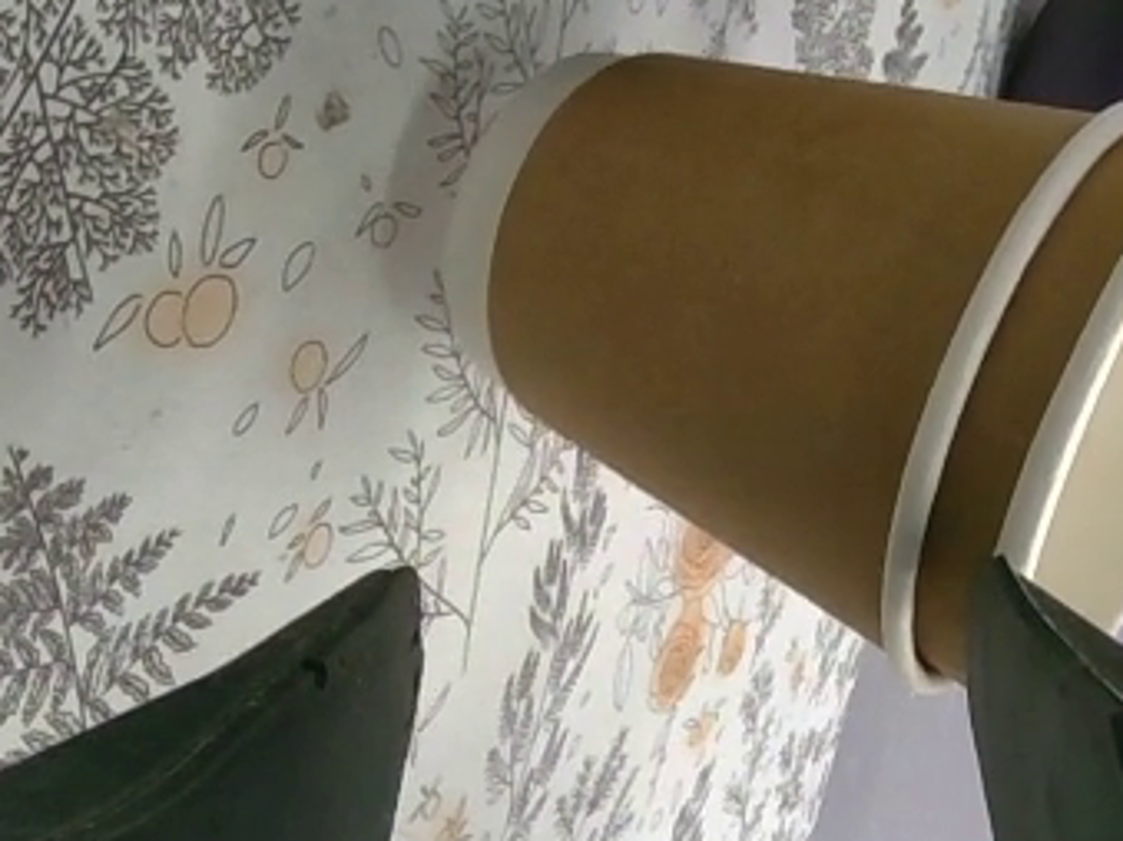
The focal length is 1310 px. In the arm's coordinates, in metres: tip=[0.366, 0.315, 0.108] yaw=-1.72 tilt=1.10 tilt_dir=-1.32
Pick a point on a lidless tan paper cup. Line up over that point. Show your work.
Lidless tan paper cup: pixel (713, 263)
Spot straight below the gripper: (143, 409)
Offset right in the picture ≈ 0.042 m
Offset up in the picture ≈ 0.022 m
Picture right, in the arm's axes = (cos(yaw), sin(yaw)) = (cos(-1.72), sin(-1.72)) = (-0.149, -0.989)
Picture up, in the arm's axes = (-sin(yaw), cos(yaw)) = (0.989, -0.149)
Move = offset right × picture right + offset up × picture up = 0.042 × (-0.149, -0.989) + 0.022 × (0.989, -0.149) = (0.015, -0.045) m
Goal = tip + move = (0.366, 0.315) + (0.015, -0.045) = (0.381, 0.270) m
Length of the move = √(0.015² + (-0.045)²) = 0.047 m
Lined up before moving (within 0.02 m)? 0.047 ≥ 0.02, so no
